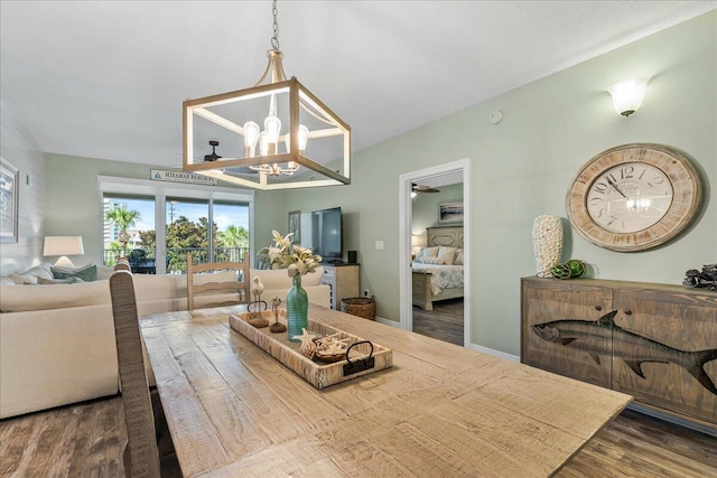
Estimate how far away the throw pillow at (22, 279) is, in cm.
276.4
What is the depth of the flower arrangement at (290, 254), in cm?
151.9
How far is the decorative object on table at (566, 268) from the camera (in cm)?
241.0
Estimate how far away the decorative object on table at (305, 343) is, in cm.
119.5
